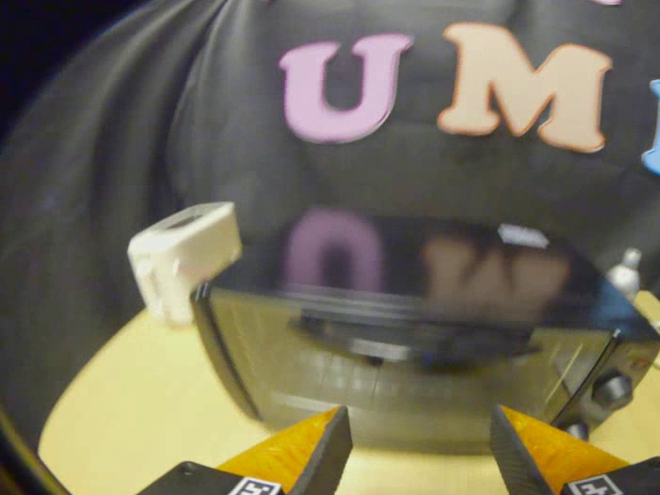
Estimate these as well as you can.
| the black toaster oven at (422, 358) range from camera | 14.9 cm |
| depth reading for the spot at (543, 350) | 13.3 cm |
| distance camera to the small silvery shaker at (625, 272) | 27.1 cm |
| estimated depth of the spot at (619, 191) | 42.9 cm |
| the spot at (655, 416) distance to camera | 15.1 cm |
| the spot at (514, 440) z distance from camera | 7.7 cm |
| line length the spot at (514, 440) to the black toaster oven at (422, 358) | 7.6 cm |
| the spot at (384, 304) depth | 16.2 cm |
